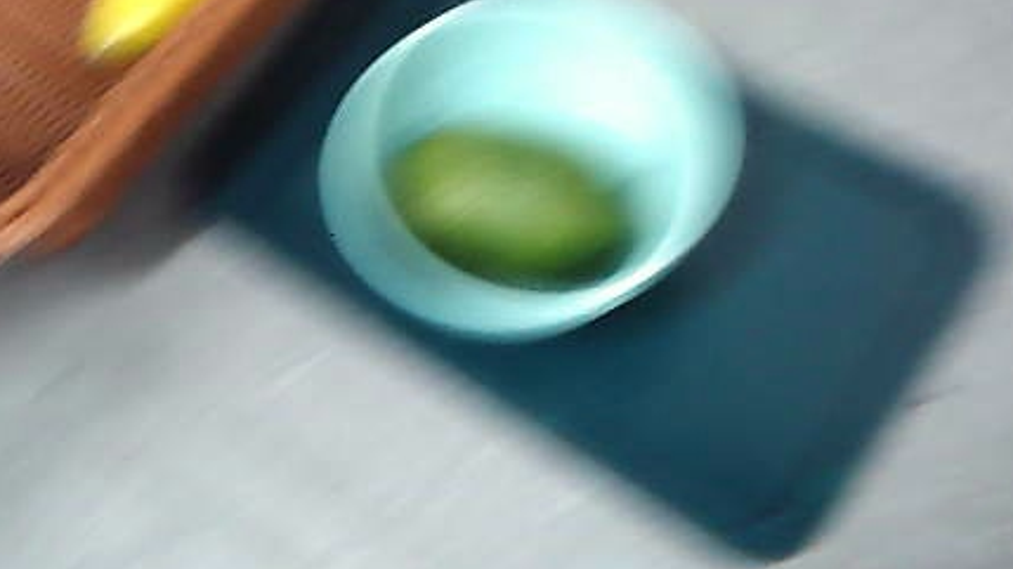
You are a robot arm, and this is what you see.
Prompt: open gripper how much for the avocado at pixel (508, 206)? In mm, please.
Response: 47

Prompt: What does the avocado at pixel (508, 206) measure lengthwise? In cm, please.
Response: 8.5

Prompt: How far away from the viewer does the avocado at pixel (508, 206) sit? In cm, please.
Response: 34.6

